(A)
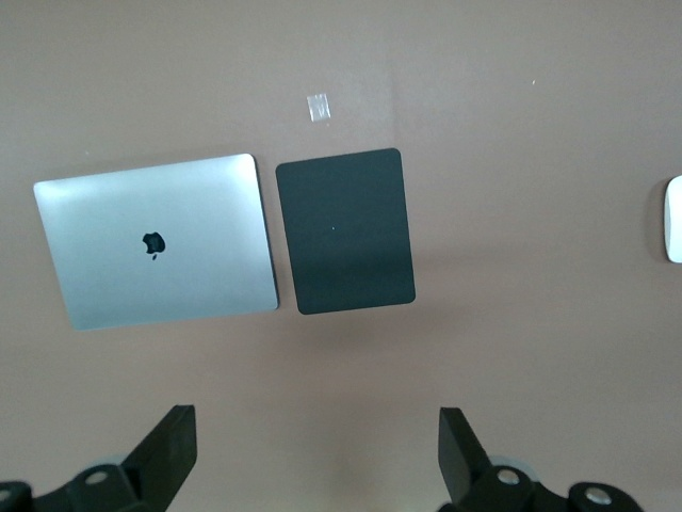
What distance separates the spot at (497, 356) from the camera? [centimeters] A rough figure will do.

About 58cm.

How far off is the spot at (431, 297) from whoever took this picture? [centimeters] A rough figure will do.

About 56cm.

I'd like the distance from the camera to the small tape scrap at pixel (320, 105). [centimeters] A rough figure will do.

52cm from the camera.

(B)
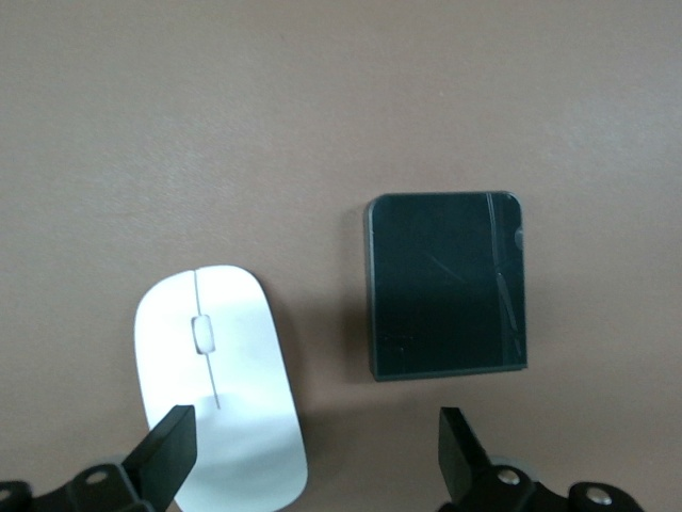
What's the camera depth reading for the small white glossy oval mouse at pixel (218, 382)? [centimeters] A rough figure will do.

17cm.

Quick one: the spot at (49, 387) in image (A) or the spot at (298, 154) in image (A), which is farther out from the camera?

It would be the spot at (49, 387) in image (A).

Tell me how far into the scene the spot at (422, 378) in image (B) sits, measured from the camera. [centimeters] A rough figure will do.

It's about 19cm away.

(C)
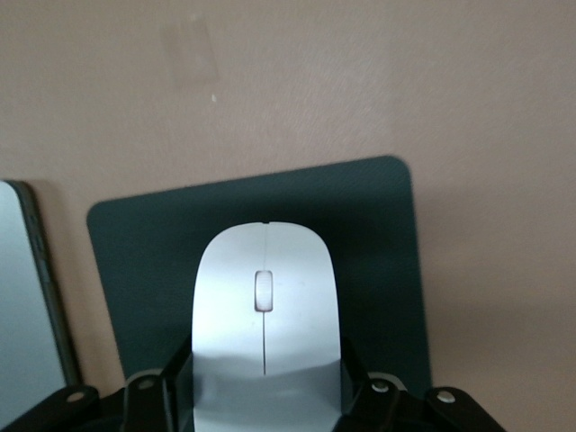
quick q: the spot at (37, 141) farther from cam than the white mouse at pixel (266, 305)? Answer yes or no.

Yes

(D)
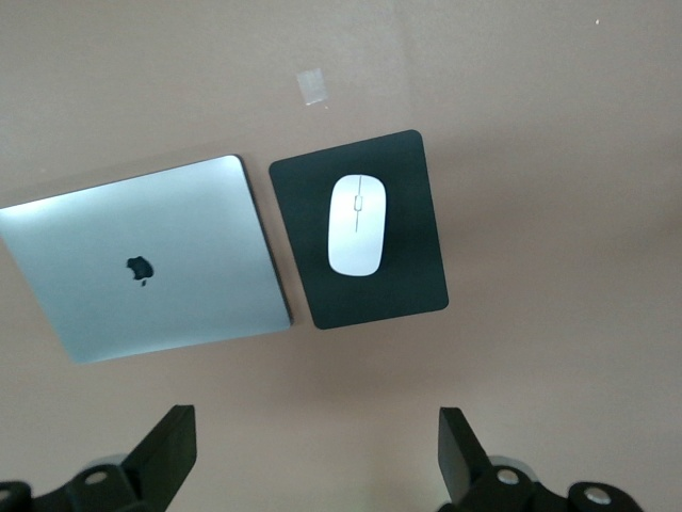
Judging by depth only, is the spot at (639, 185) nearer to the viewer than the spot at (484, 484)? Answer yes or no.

No

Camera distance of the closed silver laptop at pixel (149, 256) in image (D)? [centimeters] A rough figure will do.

About 47cm.

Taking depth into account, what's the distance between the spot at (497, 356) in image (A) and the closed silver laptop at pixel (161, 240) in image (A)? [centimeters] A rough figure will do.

Just about 49cm.

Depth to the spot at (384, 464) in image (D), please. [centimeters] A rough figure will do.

About 58cm from the camera.

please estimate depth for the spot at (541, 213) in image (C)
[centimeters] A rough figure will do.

Roughly 16cm from the viewpoint.

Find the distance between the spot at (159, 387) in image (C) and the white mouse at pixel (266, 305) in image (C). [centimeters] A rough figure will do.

Best guess: 5cm.

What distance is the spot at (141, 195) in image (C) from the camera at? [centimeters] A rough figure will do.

About 17cm.

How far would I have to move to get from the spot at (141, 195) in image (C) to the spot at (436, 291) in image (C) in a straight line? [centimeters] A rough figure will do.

About 15cm, straight-line.

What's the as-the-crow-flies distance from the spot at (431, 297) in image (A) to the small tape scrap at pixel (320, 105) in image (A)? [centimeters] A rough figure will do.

I get 29cm.

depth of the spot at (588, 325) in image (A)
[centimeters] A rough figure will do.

That's 56cm.

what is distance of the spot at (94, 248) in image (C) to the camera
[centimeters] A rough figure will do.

The spot at (94, 248) in image (C) sits about 18cm away.

